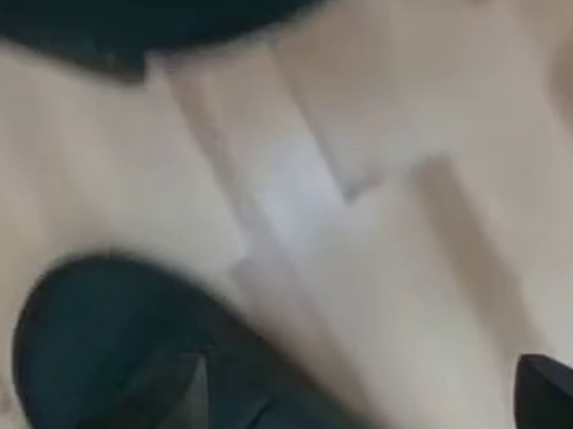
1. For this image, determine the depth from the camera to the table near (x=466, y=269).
Roughly 10.8 in.
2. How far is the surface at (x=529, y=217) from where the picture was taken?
I'd estimate 10.6 in.
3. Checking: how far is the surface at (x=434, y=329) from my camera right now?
It's roughly 10.9 in from the lens.
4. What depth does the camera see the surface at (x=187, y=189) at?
It's roughly 11.6 in from the lens.
